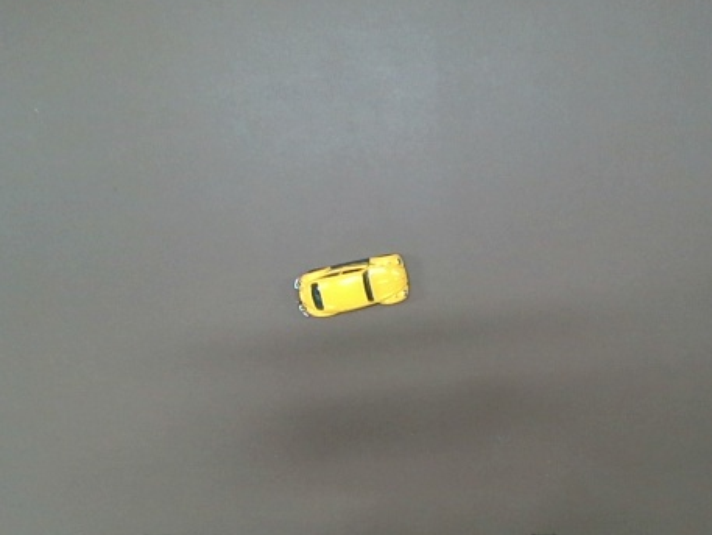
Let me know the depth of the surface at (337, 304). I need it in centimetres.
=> 57.8
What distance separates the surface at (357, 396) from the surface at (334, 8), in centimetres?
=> 37.2
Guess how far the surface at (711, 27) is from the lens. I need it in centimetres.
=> 55.2
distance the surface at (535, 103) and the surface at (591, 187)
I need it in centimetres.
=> 9.7
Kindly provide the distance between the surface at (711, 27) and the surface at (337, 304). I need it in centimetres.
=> 43.0
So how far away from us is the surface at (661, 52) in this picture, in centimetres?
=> 55.8
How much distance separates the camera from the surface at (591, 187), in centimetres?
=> 57.8
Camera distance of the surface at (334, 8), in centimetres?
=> 57.1
